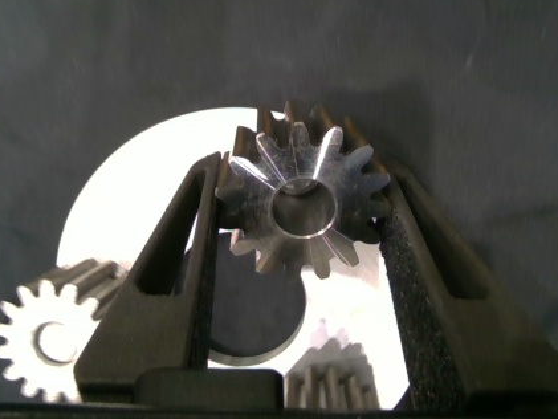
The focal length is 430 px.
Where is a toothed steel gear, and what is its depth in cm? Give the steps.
Pixel: (49, 328)
Edge pixels: (24, 395), (71, 266)
Size in pixels = √((71 - 24)² + (395 - 266)²) = 137 px
Actual size ≈ 4.3 cm
Distance = focal length · actual size / size in pixels = 430 · 4.3 / 137 = 13.5 cm
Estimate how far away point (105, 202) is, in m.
0.158
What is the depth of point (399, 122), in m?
0.151
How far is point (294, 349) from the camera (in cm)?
15.5
